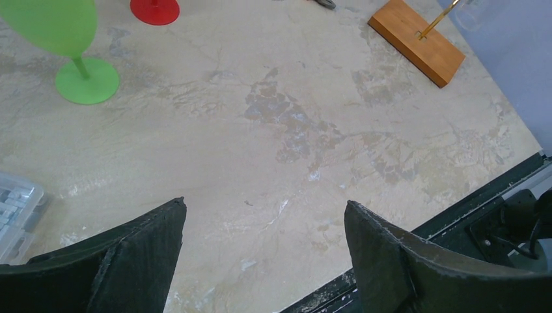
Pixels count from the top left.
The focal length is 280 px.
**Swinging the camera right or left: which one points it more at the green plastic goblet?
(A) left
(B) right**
A

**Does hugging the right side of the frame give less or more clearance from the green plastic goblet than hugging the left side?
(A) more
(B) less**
A

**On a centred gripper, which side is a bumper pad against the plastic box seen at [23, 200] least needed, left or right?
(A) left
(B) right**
B

